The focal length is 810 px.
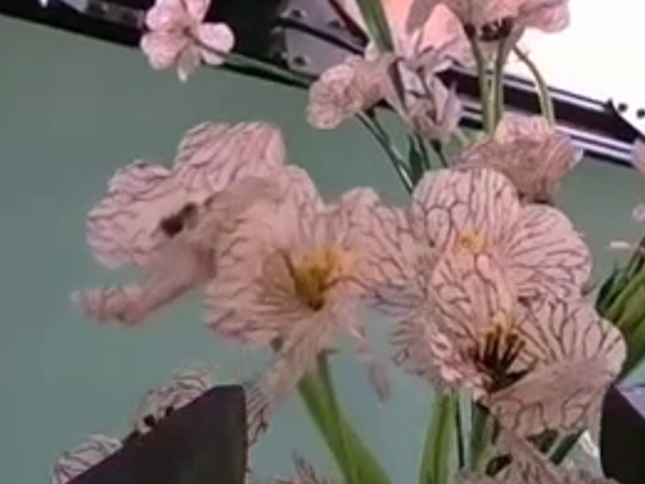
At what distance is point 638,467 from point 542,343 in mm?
23

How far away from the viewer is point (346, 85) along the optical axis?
25.9cm

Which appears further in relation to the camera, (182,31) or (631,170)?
(631,170)

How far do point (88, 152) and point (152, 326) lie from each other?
0.12 meters

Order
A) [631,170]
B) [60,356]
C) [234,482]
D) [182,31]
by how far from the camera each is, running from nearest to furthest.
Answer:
[234,482] < [182,31] < [60,356] < [631,170]

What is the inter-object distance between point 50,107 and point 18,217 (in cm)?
8.7

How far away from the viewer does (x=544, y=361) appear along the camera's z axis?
4.28 inches

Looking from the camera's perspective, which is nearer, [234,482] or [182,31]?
[234,482]

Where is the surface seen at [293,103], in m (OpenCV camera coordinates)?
(-0.019, -0.096, 0.573)

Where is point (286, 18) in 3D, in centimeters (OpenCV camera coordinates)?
(-2.4, -15.2, 56.6)

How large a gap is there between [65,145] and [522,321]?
0.42m

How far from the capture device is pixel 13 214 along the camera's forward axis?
0.44m

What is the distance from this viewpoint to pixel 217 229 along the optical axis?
0.12 meters

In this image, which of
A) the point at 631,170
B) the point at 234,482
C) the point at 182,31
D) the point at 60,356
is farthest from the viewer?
the point at 631,170

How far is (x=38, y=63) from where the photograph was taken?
0.52 m

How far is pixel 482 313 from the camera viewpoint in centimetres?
11.1

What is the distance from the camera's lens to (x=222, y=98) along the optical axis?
1.811ft

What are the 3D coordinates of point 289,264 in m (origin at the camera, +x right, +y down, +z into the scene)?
(-0.005, 0.003, 0.114)

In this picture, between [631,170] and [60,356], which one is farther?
[631,170]

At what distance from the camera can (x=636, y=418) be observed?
0.303ft

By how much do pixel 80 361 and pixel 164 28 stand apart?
0.570 feet

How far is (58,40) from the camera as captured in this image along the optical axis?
1.747ft
